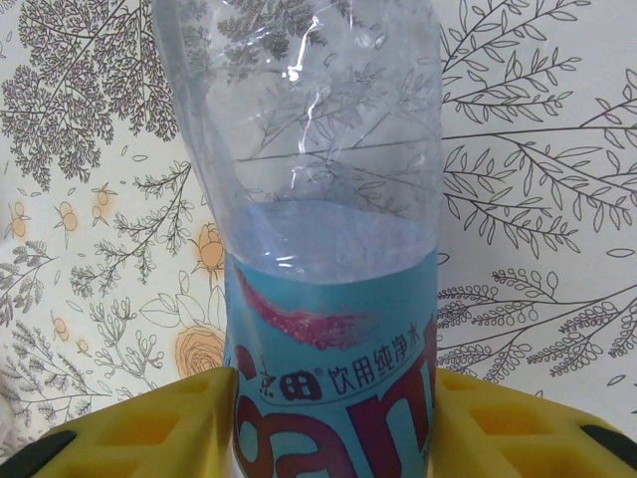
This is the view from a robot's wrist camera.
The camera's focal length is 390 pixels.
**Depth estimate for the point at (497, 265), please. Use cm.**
The point at (497, 265) sits about 11.4 cm away.

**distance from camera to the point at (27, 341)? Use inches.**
Depth: 9.4 in.

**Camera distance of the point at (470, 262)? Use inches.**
Roughly 4.6 in.

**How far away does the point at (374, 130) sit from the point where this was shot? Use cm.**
The camera is 12.2 cm from the point at (374, 130).

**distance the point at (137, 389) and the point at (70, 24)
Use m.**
Roughly 0.176 m in a straight line.

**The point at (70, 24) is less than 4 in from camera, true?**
No.

